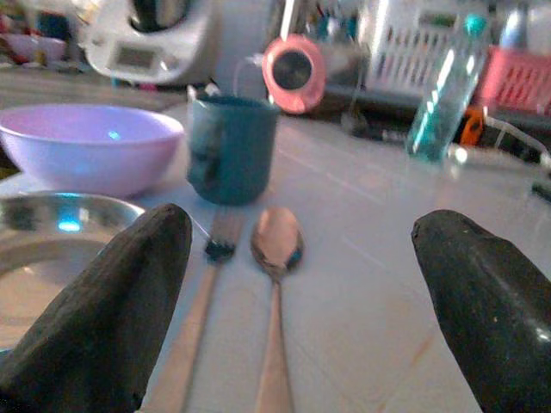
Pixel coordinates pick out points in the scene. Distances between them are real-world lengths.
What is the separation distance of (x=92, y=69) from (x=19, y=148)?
32.33 inches

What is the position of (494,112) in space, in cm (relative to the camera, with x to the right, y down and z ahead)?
(41.8, -17.3, 66.5)

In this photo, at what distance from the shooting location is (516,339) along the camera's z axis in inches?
2.37

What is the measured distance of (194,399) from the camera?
14.3cm

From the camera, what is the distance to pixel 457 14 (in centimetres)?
63.3

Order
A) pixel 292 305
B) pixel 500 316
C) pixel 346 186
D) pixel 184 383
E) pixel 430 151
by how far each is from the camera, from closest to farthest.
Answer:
pixel 500 316 < pixel 184 383 < pixel 292 305 < pixel 346 186 < pixel 430 151

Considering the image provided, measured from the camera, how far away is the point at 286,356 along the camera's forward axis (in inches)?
6.72

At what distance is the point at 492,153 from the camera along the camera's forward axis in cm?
59.3

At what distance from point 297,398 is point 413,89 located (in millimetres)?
686

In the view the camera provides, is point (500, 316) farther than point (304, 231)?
No

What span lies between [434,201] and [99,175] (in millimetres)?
345

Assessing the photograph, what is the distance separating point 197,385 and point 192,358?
1.4cm

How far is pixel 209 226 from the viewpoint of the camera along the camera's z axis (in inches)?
10.49

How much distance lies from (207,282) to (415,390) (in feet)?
0.405

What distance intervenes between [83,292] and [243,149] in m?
0.217

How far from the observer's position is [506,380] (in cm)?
6.3

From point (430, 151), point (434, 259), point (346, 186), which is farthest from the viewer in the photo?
point (430, 151)

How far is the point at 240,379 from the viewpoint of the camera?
0.510 ft

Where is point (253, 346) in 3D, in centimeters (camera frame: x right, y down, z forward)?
(-1.2, 7.2, 17.4)

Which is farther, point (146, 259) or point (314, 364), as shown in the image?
point (314, 364)

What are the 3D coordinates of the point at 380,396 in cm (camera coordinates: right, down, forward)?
(4.8, 8.9, 16.0)

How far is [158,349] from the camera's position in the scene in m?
0.077

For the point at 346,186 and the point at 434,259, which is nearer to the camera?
the point at 434,259
